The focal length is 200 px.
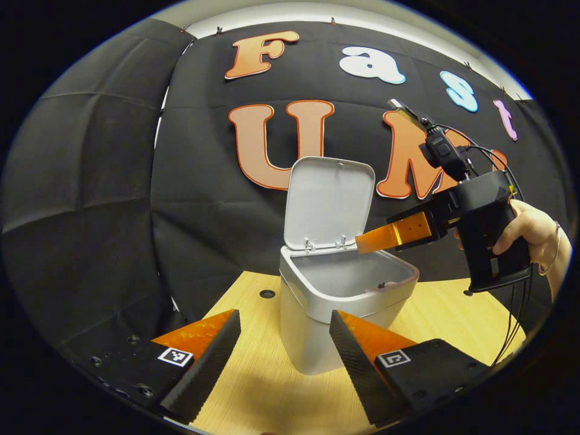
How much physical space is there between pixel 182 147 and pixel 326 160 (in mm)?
508

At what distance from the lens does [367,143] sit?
0.512 m

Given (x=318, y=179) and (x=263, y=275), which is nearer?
(x=318, y=179)

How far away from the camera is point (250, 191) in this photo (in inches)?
25.41

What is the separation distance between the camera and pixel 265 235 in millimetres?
708

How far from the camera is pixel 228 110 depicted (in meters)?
0.532

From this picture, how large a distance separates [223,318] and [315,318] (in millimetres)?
167

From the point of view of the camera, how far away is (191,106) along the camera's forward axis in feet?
1.685

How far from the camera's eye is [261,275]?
2.645 ft

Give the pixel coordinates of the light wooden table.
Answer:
(442, 314)

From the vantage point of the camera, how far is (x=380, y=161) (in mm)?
524

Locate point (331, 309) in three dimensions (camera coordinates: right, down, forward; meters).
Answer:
(0.057, 0.137, 0.227)

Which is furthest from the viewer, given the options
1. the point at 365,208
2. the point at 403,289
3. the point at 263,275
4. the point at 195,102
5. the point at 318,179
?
the point at 263,275

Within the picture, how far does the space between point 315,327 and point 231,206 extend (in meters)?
0.527

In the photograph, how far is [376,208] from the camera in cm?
58.6

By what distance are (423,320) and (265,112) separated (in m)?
0.931

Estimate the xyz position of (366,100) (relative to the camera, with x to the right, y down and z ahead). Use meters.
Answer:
(0.241, -0.417, 0.469)

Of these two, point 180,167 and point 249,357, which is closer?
point 249,357
